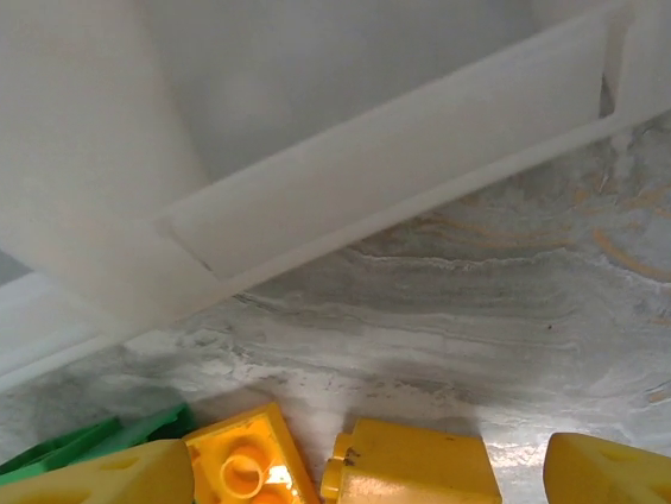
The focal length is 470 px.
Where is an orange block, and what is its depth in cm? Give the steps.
Pixel: (416, 493)
Endpoints: (325, 494), (500, 494)
Span in the image = 500 - 325 = 175 px
Actual span: about 4.2 cm
Depth = focal length * actual span / span in the image = 470 * 4.2 / 175 = 11.3 cm
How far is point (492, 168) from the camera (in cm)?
9.7
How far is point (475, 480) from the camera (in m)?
0.113
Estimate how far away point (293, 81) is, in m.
0.130
